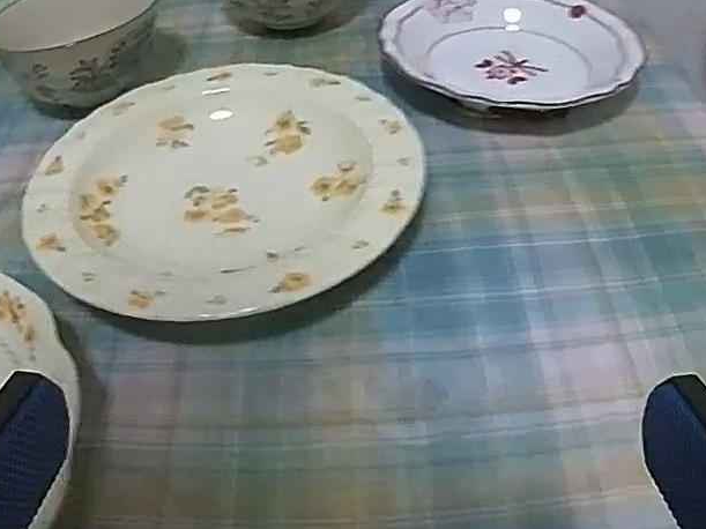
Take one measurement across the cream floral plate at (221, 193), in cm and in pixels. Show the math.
Real size ≈ 20.3 cm
Edge pixels: (23, 221), (424, 164)
Apparent size = sqrt((424 - 23)^2 + (221 - 164)^2) = 405 px
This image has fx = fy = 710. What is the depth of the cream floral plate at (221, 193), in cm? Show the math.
Depth = focal length * real size / apparent size = 710 * 20.3 / 405 = 35.6 cm
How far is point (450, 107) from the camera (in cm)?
45.1
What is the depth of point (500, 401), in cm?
27.7
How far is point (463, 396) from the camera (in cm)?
28.0
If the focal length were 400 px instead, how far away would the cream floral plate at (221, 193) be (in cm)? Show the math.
Depth = focal length * real size / apparent size = 400 * 20.3 / 405 = 20.0 cm
